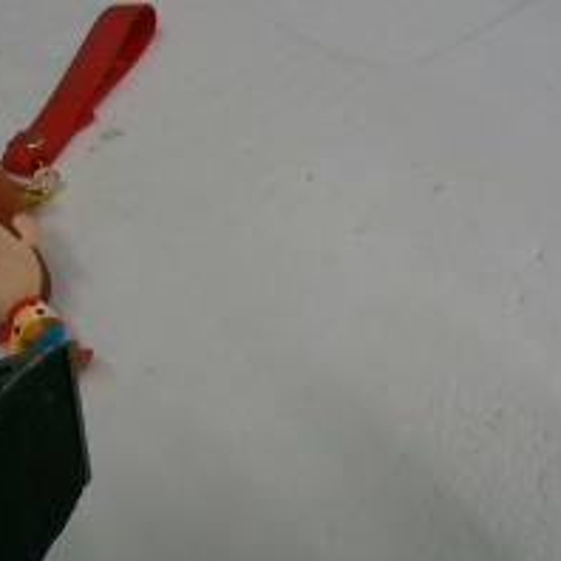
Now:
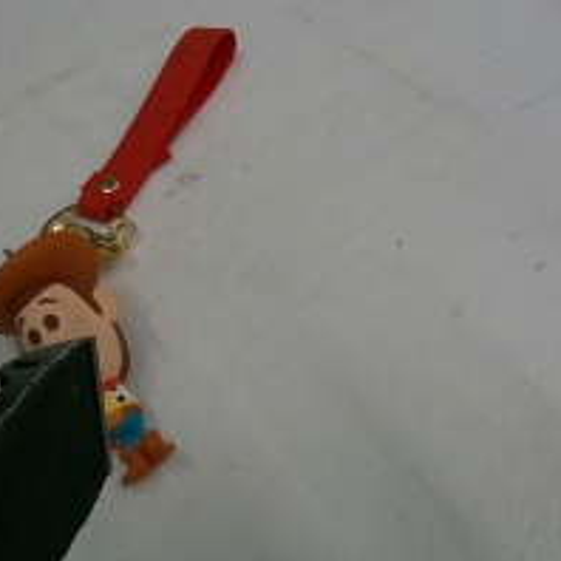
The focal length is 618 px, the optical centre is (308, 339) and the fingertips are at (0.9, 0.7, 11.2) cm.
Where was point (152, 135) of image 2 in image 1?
[76, 99]
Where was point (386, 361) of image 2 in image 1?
[297, 273]
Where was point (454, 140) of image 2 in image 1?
[361, 90]
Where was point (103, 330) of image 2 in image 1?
[22, 252]
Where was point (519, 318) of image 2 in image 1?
[420, 230]
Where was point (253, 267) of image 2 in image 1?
[172, 205]
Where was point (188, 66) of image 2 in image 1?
[109, 37]
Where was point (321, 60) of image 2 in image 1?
[237, 32]
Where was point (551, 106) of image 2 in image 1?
[449, 58]
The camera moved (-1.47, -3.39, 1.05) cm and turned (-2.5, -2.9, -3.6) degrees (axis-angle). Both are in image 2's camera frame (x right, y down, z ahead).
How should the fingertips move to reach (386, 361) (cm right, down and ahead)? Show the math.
Same point in image 1: (297, 273)
Lens distortion: small
Without the rotation = (297, 273) rotated by (2.5, 2.9, 3.6) degrees = (333, 246)
Parallax in y = 246 - 361 = -115 px
Pixels from centre = 246 - 339 = -93 px
Depth = (focal length × move down - pixels from centre × move ahead) / parallax = (618 × (-3.39) - (-93) × 1.05) / (-115) = (-2095.02 - (-97.65)) / (-115) = -1997.37 / (-115) = 17.4 cm
Right of the camera = (x - centre x) × depth / focal length = (386 - 308) × 17.4 / 618 = 2.2 cm
Down from the camera = (y - centre y) × depth / focal length = (361 - 339) × 17.4 / 618 = 0.6 cm
Offset = (right, down, depth) - fingertips = (2.2, 0.6, 17.4) - (0.9, 0.7, 11.2) = (1.3, -0.1, 6.2) cm
If I closed now, would that point be between the fingertips? no
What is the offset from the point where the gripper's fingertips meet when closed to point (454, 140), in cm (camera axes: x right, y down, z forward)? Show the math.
Same point in image 1: (361, 90)
Lens distortion: small
Without the rotation = (361, 90) rotated by (2.5, 2.9, 3.6) degrees = (411, 61)
Parallax in y = 61 - 140 = -79 px
Pixels from centre = 61 - 339 = -278 px
Depth = (focal length × move down - pixels from centre × move ahead) / parallax = (618 × (-3.39) - (-278) × 1.05) / (-79) = (-2095.02 - (-291.9)) / (-79) = -1803.12 / (-79) = 22.8 cm
Right of the camera = (x - centre x) × depth / focal length = (454 - 308) × 22.8 / 618 = 5.4 cm
Down from the camera = (y - centre y) × depth / focal length = (140 - 339) × 22.8 / 618 = -7.3 cm
Offset = (right, down, depth) - fingertips = (5.4, -7.3, 22.8) - (0.9, 0.7, 11.2) = (4.5, -8.0, 11.6) cm
If I closed now, would that point be between the fingertips? no
